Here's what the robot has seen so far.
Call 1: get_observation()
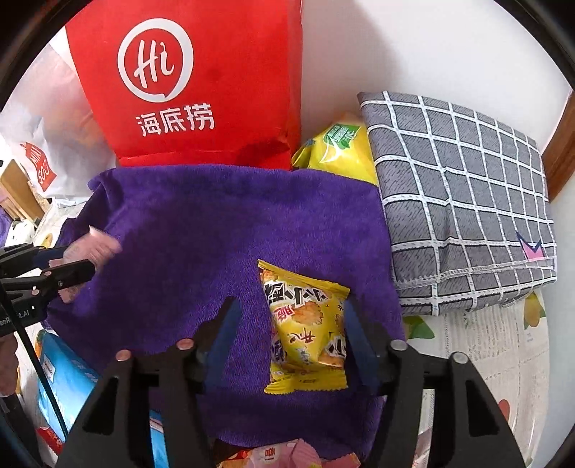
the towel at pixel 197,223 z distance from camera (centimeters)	20.0
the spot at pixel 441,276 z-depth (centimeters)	13.8
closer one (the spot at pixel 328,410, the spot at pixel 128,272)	spot at pixel 328,410
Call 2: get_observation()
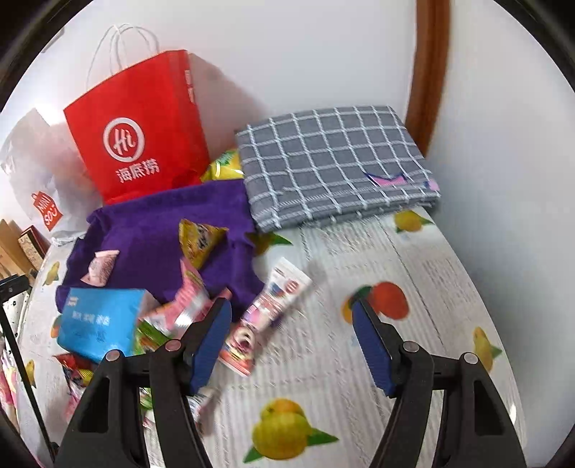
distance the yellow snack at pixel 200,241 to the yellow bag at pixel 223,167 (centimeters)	16.7
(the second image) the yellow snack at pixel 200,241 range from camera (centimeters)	25.1
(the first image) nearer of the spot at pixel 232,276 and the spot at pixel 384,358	spot at pixel 384,358
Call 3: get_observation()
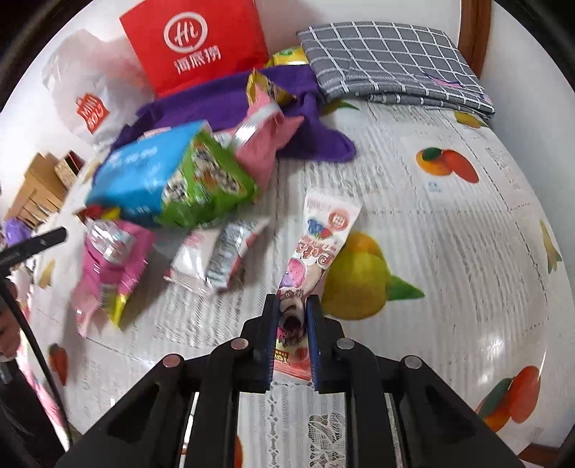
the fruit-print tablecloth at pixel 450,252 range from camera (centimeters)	14.2
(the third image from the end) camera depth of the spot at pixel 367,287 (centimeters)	13.9
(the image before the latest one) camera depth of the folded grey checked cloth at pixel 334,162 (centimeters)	35.3
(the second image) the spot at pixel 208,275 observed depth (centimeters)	25.7
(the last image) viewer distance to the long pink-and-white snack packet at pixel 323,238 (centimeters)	14.4
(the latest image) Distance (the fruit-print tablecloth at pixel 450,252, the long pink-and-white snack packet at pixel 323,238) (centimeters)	10.3
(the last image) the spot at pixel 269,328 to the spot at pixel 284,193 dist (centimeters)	13.1
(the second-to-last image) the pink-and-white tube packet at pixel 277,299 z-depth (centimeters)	20.9
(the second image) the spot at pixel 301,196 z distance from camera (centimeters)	30.8
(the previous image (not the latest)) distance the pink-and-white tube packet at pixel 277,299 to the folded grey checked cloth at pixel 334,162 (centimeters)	25.4
